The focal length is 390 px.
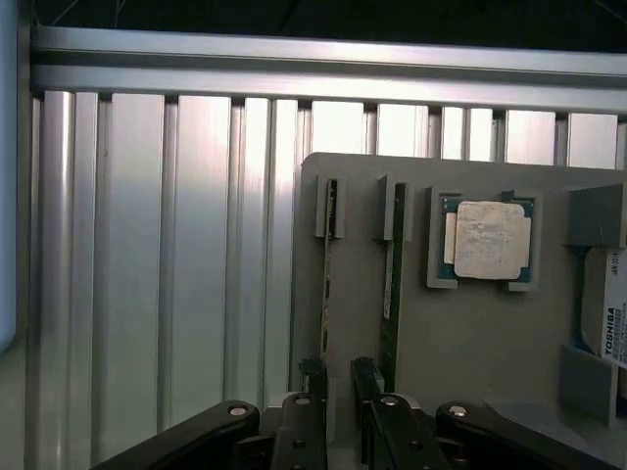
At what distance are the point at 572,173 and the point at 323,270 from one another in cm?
16.1

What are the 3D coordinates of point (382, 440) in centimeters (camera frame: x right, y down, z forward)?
(1.6, 4.6, 8.9)

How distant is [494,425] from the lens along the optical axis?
9.3cm

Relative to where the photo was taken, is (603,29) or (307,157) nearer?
(307,157)

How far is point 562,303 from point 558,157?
89mm

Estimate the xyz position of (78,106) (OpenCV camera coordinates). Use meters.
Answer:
(-0.138, -0.079, 0.226)

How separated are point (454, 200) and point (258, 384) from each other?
0.16 m

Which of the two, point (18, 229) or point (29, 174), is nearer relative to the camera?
point (18, 229)

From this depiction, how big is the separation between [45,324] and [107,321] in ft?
0.12

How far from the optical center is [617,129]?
239mm

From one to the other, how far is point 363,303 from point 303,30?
0.98 metres

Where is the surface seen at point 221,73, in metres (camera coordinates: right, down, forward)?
(-0.054, -0.099, 0.230)

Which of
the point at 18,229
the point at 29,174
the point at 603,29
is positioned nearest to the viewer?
the point at 18,229

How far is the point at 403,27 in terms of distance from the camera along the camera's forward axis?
1.01m

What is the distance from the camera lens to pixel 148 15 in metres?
1.01

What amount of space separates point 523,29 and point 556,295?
109.0 cm

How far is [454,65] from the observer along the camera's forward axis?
0.766 ft

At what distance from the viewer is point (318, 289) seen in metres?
0.23

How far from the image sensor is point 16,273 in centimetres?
19.9

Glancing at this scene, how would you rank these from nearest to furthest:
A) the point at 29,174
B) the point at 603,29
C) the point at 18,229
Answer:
the point at 18,229 < the point at 29,174 < the point at 603,29

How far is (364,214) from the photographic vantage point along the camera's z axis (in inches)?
8.88

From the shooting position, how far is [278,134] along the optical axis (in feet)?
0.76

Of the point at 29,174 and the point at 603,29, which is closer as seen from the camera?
the point at 29,174
